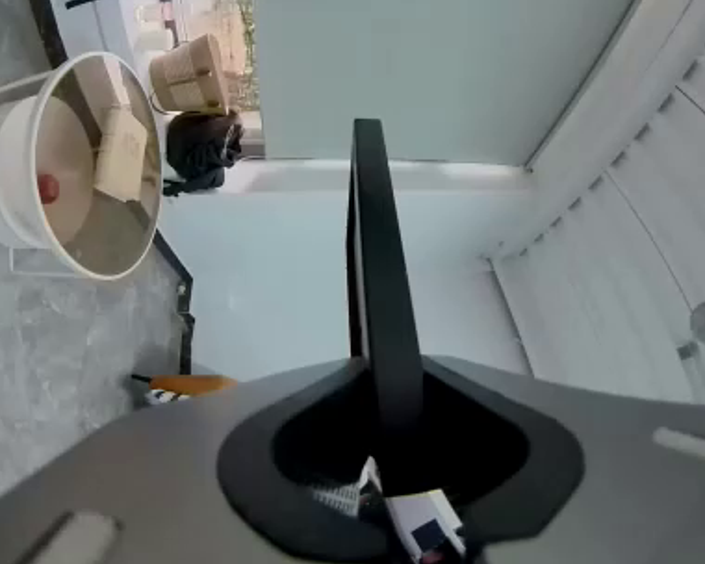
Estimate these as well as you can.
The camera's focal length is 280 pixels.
### If you measured from the camera, how much farther would the point at column 333, row 281 be than the point at column 535, row 166?
0.67m

### is the point at column 546, row 154 closer than 4m to the camera
(Y/N)
Y

### I need the actual distance from the point at column 333, row 281 to the point at column 535, row 166, not the on-screen one.
1.82m

### How far is the point at column 179, row 39 from where the picture was taken?
0.82m

### How far does the point at column 162, row 243 lie from the point of view of this shot?
1.65m

### Length of the straight line joining the point at column 179, row 39 and the point at column 546, row 154?
2.22m

### Camera distance of the point at column 312, row 256?
2.04m

### Give me the direct distance from the point at column 457, row 318 to the point at column 312, row 256.
1.32m

